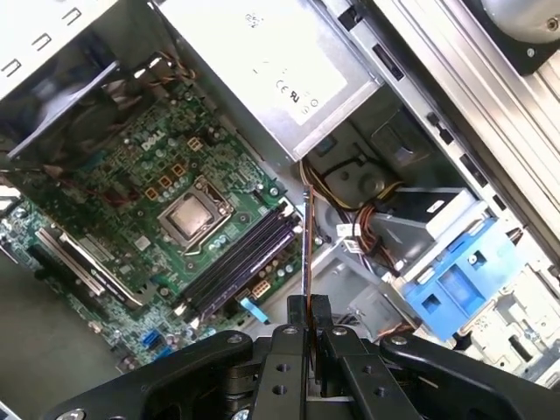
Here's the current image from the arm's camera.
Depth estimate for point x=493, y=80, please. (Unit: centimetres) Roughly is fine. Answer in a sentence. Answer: The range from the camera to point x=493, y=80 is 40 cm.
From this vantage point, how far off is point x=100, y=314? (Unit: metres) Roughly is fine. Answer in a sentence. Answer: From where the picture was taken, point x=100, y=314 is about 0.36 m away.
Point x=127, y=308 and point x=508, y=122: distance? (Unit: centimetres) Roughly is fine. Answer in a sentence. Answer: The 3D distance between point x=127, y=308 and point x=508, y=122 comes to 48 cm.
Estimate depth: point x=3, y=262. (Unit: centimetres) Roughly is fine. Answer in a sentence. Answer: The camera is separated from point x=3, y=262 by 33 cm.
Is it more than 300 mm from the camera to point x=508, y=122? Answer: Yes.
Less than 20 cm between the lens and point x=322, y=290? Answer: No.
